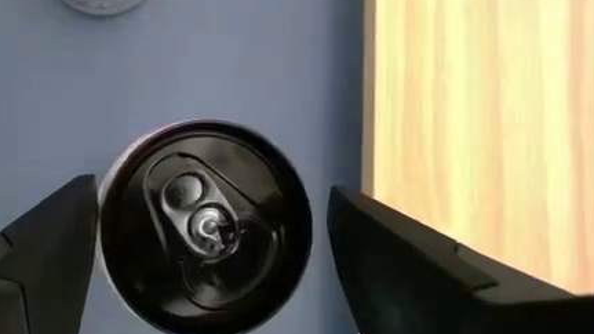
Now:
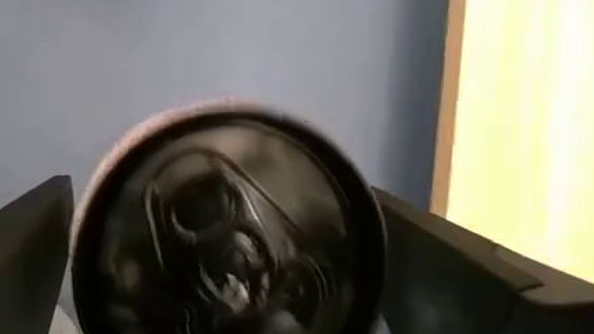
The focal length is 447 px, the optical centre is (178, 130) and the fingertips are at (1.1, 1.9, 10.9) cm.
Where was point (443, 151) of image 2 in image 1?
[367, 166]
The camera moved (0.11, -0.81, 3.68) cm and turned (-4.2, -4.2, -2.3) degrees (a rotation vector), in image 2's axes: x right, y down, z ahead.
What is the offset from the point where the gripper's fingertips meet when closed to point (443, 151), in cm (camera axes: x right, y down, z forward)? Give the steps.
Same point in image 1: (367, 166)
Lens distortion: small
Corrected for the turn = (367, 166) rotated by (4.2, 4.2, 2.3) degrees = (405, 142)
Shift in x = 405 - 443 = -38 px
Pixels from centre = 405 - 178 = 227 px
Depth = (focal length * move right - pixels from centre * move ahead) / shift = (447 * 0.11 - 227 * 3.68) / (-38) = (49.17 - 835.36) / (-38) = -786.19 / (-38) = 20.7 cm
Right of the camera = (x - centre x) * depth / focal length = (443 - 178) * 20.7 / 447 = 12.3 cm
Down from the camera = (y - centre y) * depth / focal length = (151 - 130) * 20.7 / 447 = 1.0 cm
Offset = (right, down, depth) - fingertips = (12.3, 1.0, 20.7) - (1.1, 1.9, 10.9) = (11.2, -0.9, 9.8) cm
Is that point where the fingertips would close? no
